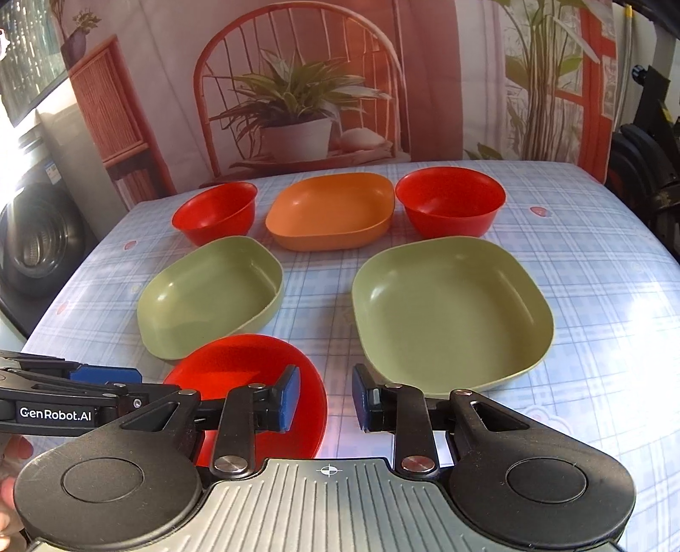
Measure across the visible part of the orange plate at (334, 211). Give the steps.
Physical span ≈ 14.5 cm
Opposite edges: (266, 217), (394, 206)
Span in the image = √((394 − 266)² + (217 − 206)²) = 128 px
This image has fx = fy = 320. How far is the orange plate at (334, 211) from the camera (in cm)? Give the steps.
Depth = focal length × physical span / span in the image = 320 × 14.5 / 128 = 36.2 cm
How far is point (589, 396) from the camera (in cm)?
16.7
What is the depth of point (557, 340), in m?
0.207
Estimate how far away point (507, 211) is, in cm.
33.5
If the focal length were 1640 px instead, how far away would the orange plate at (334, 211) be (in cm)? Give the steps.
Depth = focal length × physical span / span in the image = 1640 × 14.5 / 128 = 185.8 cm
